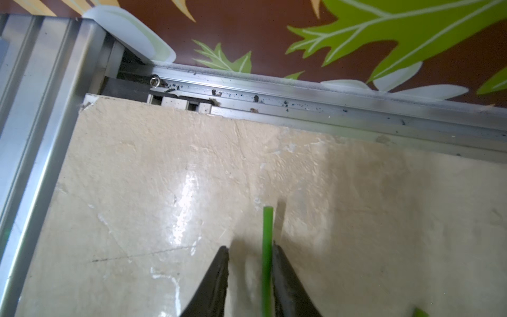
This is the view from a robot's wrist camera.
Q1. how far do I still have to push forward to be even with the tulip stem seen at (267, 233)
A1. 0.5 cm

